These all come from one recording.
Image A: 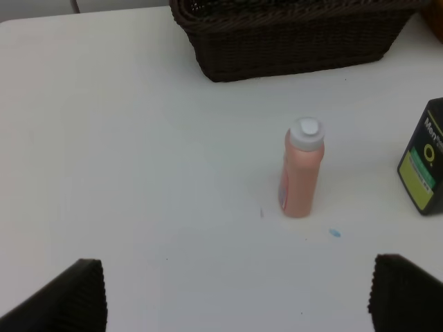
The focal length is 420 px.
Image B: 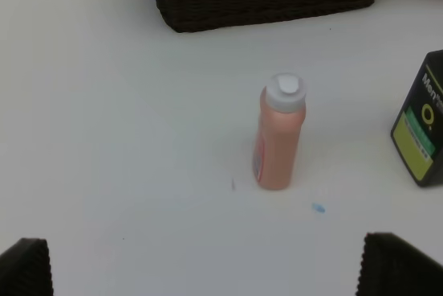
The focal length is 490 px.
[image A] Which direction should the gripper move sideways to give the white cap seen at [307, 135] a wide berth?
left
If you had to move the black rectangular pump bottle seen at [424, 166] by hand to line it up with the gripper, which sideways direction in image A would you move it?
left
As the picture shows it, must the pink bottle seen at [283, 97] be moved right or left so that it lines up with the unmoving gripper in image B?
left
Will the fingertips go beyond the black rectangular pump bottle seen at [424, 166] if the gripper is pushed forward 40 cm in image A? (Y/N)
Y
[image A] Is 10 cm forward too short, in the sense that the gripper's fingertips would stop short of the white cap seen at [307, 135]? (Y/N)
Y
